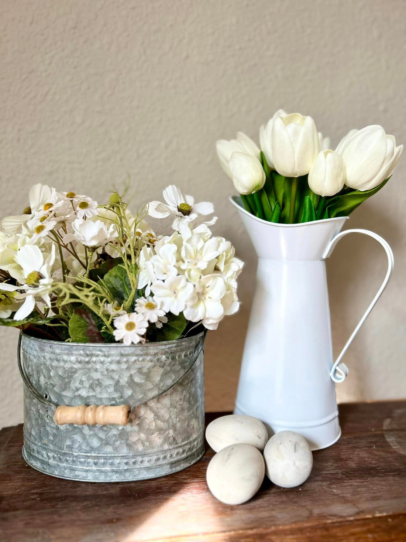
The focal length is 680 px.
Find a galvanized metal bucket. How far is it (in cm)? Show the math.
Location: (114, 384)
Endpoints: (25, 406), (203, 408)
Span in pixels = √((203 − 25)² + (408 − 406)²) = 178 px
Actual span ≈ 17.3 cm
Depth = focal length × actual span / span in pixels = 680 × 17.3 / 178 = 66.1 cm
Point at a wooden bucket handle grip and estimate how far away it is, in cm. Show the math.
Location: (92, 415)
Endpoints: (53, 415), (128, 414)
Span in pixels = √((128 − 53)² + (415 − 414)²) = 75 px
Actual span ≈ 6.9 cm
Depth = focal length × actual span / span in pixels = 680 × 6.9 / 75 = 62.6 cm
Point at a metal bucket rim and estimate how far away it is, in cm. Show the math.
Location: (116, 344)
Endpoints: (23, 336), (203, 336)
Span in pixels = 203 − 23 = 180 px
Actual span ≈ 17.5 cm
Depth = focal length × actual span / span in pixels = 680 × 17.5 / 180 = 66.1 cm
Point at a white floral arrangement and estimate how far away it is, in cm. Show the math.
Location: (307, 169)
Endpoints: (226, 173), (396, 163)
Span in pixels = √((396 − 226)² + (173 − 163)²) = 170 px
Actual span ≈ 17.9 cm
Depth = focal length × actual span / span in pixels = 680 × 17.9 / 170 = 71.6 cm
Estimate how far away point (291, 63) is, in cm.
87.5
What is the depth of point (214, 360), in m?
0.90
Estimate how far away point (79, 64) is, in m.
0.83
